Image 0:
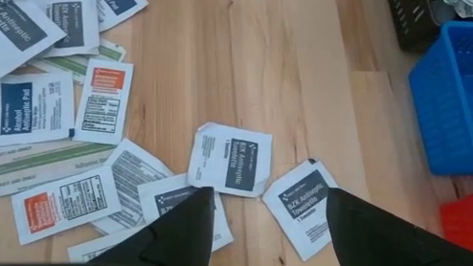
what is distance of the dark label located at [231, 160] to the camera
8.7 inches from the camera.
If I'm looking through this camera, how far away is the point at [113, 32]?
I'd say 9.4 inches.
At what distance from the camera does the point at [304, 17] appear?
I'd estimate 10.7 inches.
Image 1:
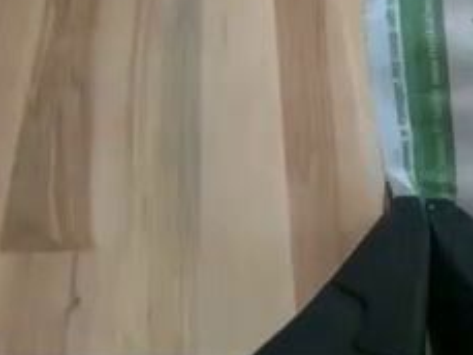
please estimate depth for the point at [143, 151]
I'd estimate 13.9 inches.
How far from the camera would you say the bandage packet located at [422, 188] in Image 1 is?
Its depth is about 4.4 inches.
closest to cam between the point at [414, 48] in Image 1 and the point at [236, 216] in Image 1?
The point at [414, 48] in Image 1, by the look of it.
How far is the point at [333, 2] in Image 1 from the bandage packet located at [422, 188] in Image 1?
About 13.0 inches.
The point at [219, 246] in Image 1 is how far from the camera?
13.0 inches or so.
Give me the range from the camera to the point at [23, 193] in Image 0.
Around 7.6 inches.
